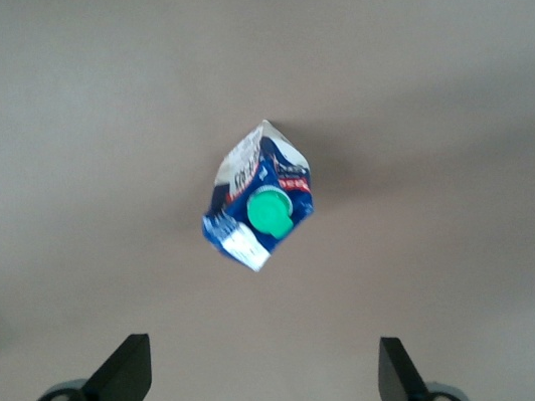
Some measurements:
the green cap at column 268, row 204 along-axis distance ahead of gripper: 13 centimetres
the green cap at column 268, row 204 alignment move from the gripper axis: left: 1 centimetre and up: 5 centimetres
